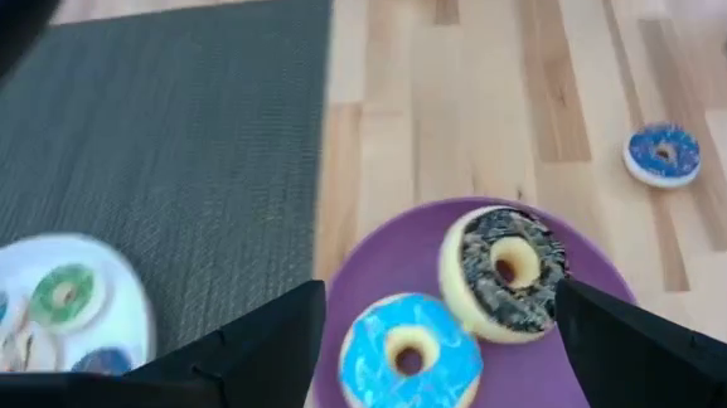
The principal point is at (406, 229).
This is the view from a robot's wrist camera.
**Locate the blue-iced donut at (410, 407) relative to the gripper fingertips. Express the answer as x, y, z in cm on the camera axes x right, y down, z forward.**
-0.8, 7.7, 11.1

